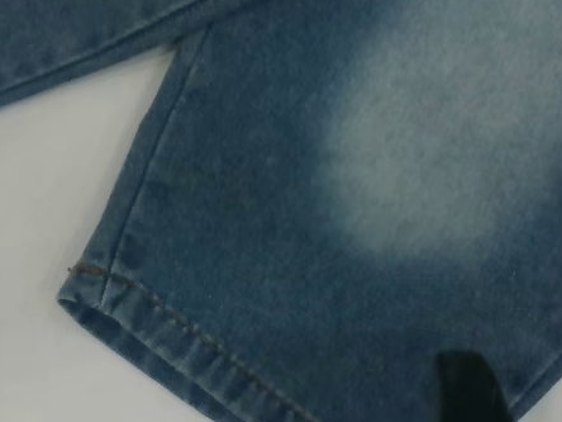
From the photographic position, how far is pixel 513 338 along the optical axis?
323 millimetres

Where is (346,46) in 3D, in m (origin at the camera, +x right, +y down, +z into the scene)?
(0.028, -0.071, 0.338)

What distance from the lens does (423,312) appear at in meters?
0.325

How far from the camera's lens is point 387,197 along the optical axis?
0.331 meters

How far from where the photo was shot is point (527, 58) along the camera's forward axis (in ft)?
1.112

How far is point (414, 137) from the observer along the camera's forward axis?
33.3 cm

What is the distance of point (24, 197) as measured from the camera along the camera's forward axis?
334 millimetres

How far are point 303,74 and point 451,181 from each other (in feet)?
0.259

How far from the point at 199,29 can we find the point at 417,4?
0.313 feet

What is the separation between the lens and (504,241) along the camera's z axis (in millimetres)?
327

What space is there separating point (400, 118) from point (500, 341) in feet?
0.342

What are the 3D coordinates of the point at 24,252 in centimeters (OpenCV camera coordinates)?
(-10.7, 1.8, 33.1)

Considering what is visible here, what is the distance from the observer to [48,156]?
0.337m

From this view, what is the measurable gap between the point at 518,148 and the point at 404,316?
8.7 cm

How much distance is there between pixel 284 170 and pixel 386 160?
44mm

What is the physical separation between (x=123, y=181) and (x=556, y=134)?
186mm

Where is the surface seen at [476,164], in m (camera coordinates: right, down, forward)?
(0.084, -0.020, 0.331)

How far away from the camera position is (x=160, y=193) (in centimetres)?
32.9
